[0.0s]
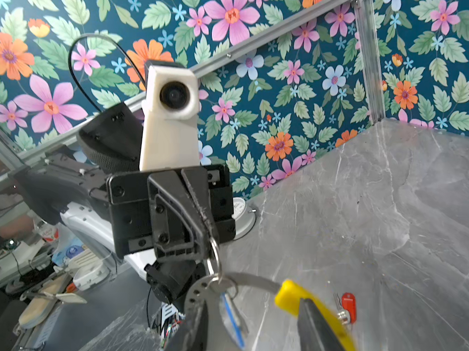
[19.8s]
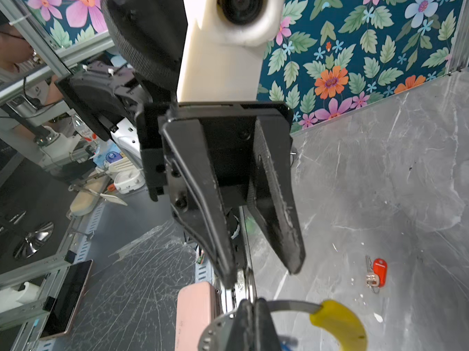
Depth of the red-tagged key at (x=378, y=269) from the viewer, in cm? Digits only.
40.9
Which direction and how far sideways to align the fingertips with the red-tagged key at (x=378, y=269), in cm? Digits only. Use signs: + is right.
22.4
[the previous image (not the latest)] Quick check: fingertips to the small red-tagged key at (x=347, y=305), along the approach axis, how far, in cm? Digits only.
19.5
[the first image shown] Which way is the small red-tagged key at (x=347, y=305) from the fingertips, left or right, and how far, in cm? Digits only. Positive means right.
16.2
